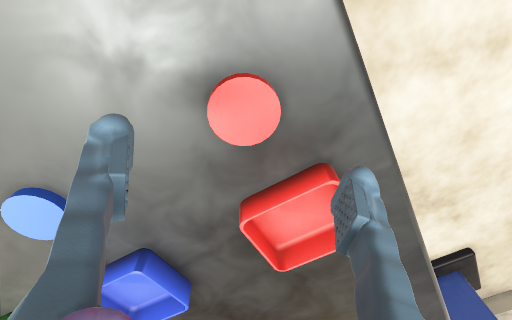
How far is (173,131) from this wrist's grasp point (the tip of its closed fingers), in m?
0.093

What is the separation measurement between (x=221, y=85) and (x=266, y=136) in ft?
0.163

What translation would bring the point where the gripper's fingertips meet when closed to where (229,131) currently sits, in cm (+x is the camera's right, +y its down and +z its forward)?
(-1.3, -2.4, 6.3)

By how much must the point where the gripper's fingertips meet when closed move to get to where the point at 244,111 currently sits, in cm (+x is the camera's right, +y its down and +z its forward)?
(-0.1, -3.7, 5.5)

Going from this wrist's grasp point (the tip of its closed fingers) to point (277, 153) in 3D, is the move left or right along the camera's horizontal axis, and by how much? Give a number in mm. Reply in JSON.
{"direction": "right", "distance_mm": 24}

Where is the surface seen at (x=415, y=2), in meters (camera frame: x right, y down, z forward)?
(0.537, -0.531, 0.916)

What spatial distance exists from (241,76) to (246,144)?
1.99 inches

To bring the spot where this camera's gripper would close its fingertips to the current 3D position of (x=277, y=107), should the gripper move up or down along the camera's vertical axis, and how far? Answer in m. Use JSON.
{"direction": "up", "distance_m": 0.040}

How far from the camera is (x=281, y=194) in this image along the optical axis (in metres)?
0.220

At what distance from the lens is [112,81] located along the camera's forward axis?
18.3 centimetres

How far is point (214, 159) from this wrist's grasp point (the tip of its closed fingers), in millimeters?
90

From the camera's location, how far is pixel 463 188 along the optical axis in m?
1.385

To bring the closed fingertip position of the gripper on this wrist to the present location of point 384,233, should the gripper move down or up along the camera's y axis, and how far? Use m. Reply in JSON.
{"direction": "down", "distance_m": 0.025}

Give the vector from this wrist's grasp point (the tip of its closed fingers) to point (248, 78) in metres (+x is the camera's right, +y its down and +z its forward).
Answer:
(0.002, -0.056, 0.043)

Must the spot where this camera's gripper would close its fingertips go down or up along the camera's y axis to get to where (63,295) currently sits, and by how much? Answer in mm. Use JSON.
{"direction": "down", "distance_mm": 25}

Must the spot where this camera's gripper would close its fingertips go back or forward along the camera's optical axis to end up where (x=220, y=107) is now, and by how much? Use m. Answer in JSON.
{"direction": "forward", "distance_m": 0.052}

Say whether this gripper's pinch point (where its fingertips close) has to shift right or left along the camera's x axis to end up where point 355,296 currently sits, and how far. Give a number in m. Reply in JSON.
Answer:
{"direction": "right", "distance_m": 0.041}

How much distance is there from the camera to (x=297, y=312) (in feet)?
1.165

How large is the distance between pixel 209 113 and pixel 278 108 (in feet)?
0.159

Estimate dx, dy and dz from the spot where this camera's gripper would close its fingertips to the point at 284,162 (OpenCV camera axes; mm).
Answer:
(31, -1, 92)
